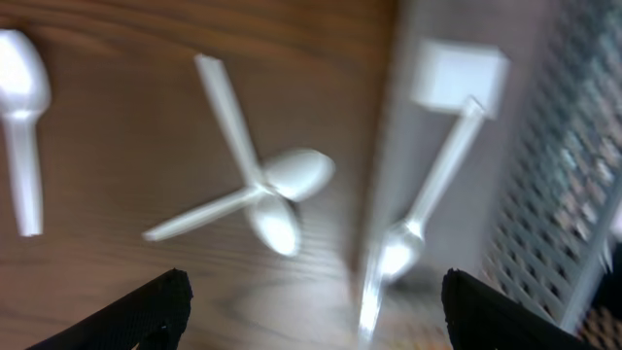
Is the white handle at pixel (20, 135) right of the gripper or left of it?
The white handle at pixel (20, 135)? left.

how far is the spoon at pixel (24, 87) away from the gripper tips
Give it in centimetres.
The fingertips are 27.3 cm from the spoon at pixel (24, 87).

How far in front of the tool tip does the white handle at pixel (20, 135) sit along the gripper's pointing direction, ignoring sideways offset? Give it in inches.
About 6.7 in along the axis.

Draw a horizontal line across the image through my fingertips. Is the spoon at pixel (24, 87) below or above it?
In the image, the spoon at pixel (24, 87) is above the fingertips.

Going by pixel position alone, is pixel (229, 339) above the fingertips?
No.

